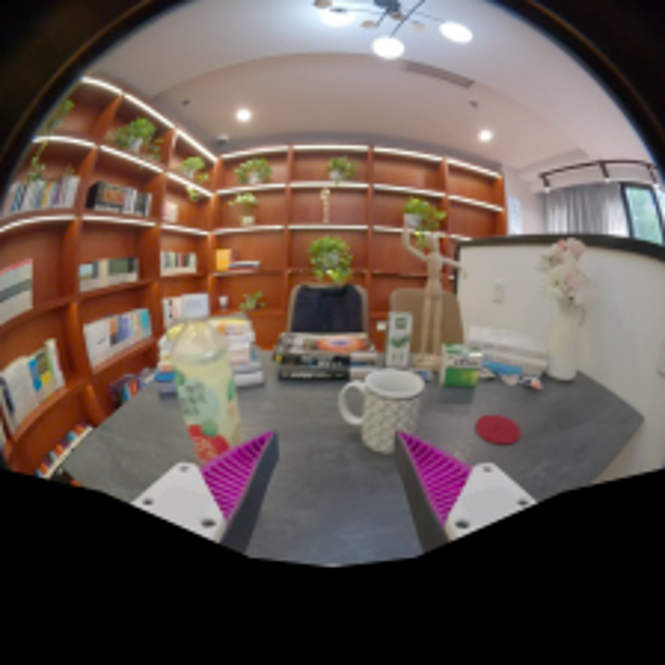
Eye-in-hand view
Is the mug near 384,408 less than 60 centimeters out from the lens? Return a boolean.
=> true
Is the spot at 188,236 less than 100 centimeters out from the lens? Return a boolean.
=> false
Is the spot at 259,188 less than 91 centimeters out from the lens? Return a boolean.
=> false
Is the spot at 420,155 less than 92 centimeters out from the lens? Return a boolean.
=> false
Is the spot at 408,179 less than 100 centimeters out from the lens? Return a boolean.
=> false
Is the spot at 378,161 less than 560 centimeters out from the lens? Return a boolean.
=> true
